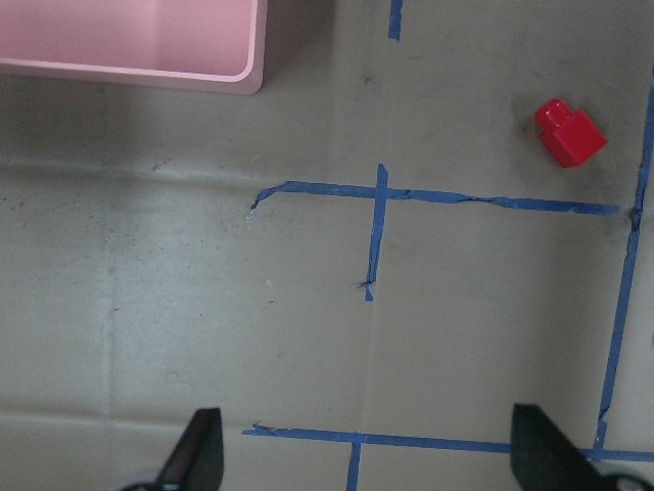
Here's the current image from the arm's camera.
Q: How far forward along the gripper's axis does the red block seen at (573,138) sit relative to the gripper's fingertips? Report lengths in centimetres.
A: Roughly 25.5 cm.
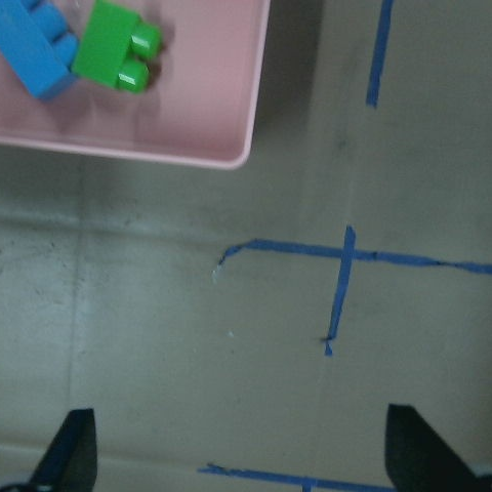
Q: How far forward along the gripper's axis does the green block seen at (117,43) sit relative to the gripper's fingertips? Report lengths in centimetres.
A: Roughly 25.2 cm.
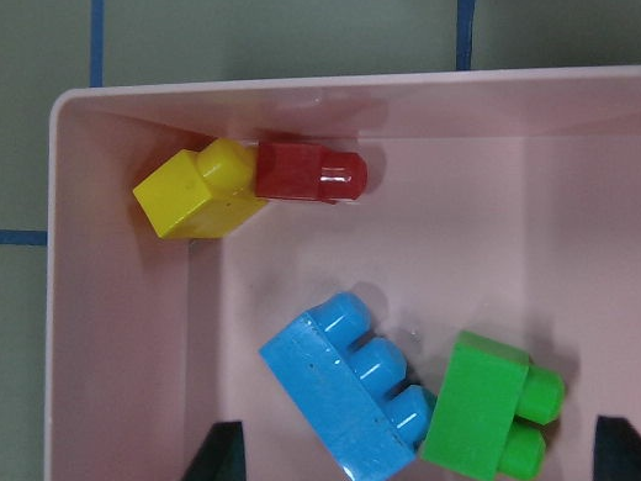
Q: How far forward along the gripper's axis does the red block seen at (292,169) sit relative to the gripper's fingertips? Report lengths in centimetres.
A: Roughly 15.8 cm.
